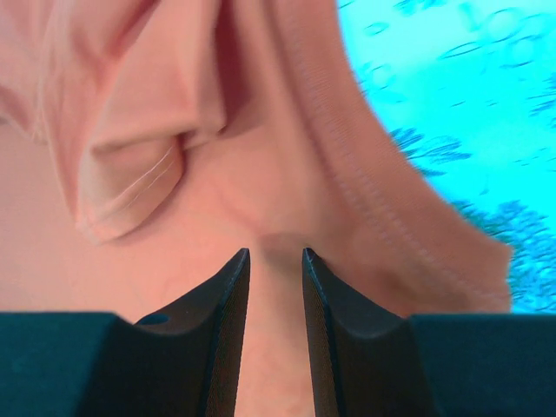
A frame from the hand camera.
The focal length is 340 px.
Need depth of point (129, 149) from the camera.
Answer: Roughly 15.0cm.
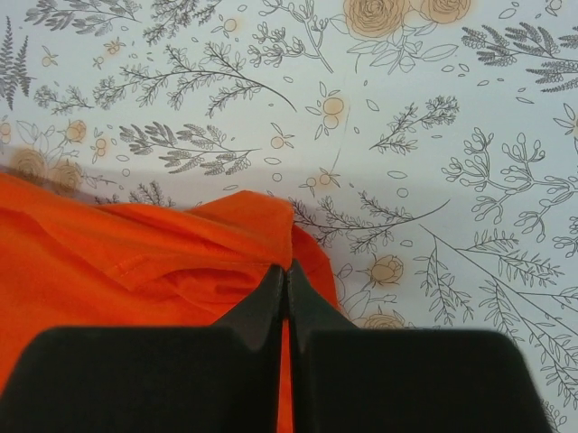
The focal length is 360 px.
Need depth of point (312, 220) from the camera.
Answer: Roughly 22.6cm.
